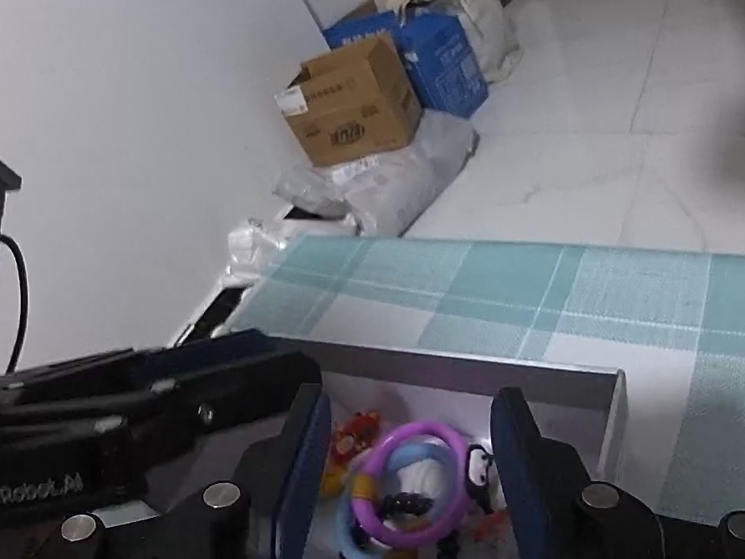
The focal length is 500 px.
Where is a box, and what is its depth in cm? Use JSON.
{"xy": [350, 102], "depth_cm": 104.1}
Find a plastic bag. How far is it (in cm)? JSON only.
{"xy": [386, 189], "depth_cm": 103.4}
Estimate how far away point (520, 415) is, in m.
0.10
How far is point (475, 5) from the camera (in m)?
1.29
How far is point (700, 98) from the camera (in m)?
1.01
